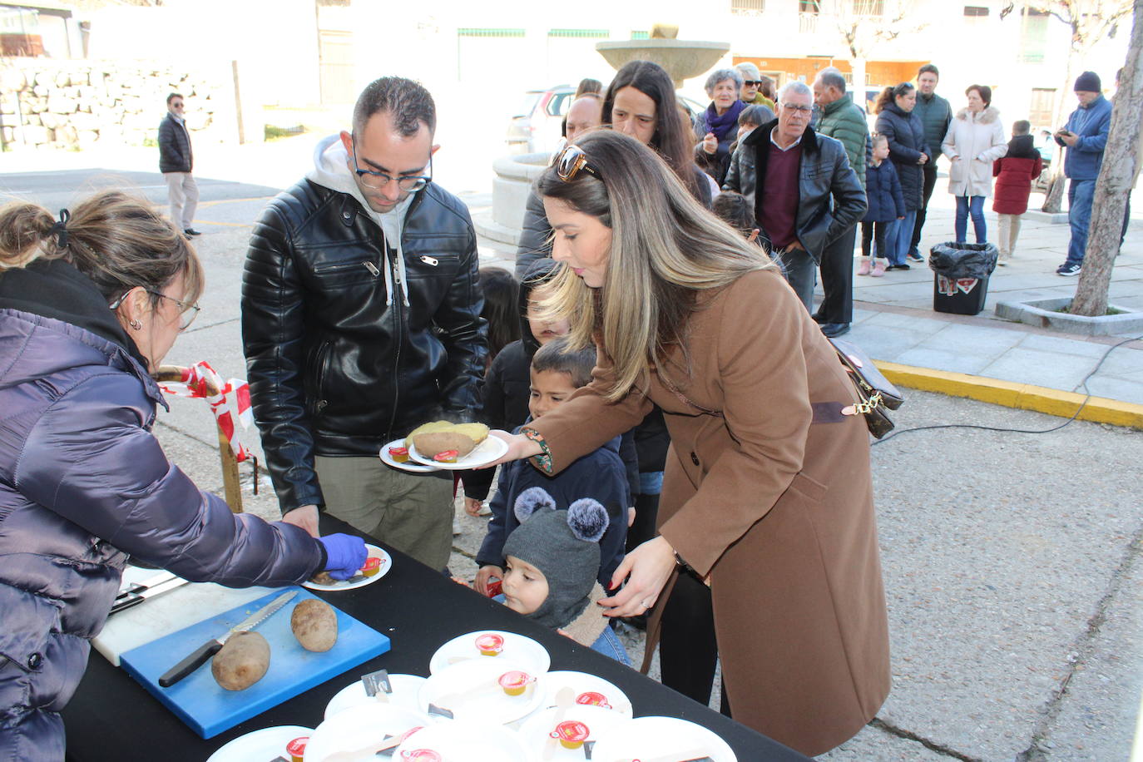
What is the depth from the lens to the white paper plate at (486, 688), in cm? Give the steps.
Edges: (423, 685), (542, 699)
Actual size across the line of sight ~ 22.9 cm
Apparent size = sqrt((542 - 423)**2 + (699 - 685)**2) = 120 px
Focal length ~ 810 px
Distance from the camera = focal length * actual size / apparent size = 810 * 22.9 / 120 = 154.6 cm
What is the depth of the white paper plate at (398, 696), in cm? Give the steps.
Edges: (327, 703), (420, 694)
Actual size across the line of sight ~ 17.8 cm
Apparent size = sqrt((420 - 327)**2 + (703 - 694)**2) = 93 px
Distance from the camera = focal length * actual size / apparent size = 810 * 17.8 / 93 = 155.0 cm
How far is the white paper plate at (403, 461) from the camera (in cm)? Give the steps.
Edges: (379, 452), (439, 469)
Actual size across the line of sight ~ 17.4 cm
Apparent size = sqrt((439 - 379)**2 + (469 - 452)**2) = 62 px
Distance from the camera = focal length * actual size / apparent size = 810 * 17.4 / 62 = 227.3 cm
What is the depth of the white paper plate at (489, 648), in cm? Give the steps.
Edges: (432, 656), (549, 655)
Actual size across the line of sight ~ 24.5 cm
Apparent size = sqrt((549 - 432)**2 + (656 - 655)**2) = 117 px
Distance from the camera = focal length * actual size / apparent size = 810 * 24.5 / 117 = 169.6 cm
